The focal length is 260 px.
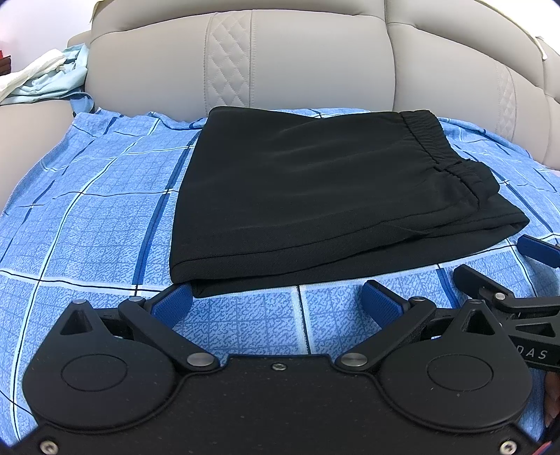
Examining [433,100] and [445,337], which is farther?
[433,100]

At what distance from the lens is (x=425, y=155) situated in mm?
226

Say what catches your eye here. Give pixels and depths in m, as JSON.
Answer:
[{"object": "elastic waistband", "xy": [430, 139], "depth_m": 0.245}, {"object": "pants", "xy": [315, 195], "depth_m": 0.183}, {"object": "blue checked sheet", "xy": [87, 209], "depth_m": 0.213}]

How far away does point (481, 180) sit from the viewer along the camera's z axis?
186mm

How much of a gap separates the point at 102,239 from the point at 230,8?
0.51 meters

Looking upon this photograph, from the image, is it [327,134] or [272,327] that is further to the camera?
[327,134]

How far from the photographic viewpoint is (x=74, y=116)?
1.321 feet

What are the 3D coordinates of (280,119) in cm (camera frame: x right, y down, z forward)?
(0.2, -11.7, 29.1)

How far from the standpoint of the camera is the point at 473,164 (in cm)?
20.6

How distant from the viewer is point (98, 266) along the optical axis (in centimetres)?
16.3

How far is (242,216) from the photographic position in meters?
0.17

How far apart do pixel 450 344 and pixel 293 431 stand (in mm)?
51

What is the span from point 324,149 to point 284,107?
10.37 inches

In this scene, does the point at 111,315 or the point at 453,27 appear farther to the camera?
the point at 453,27

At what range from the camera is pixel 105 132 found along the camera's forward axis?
0.42 m

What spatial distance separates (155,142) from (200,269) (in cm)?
30.1

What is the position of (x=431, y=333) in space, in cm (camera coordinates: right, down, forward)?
(5.6, 4.2, 7.9)

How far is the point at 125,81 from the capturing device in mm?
437
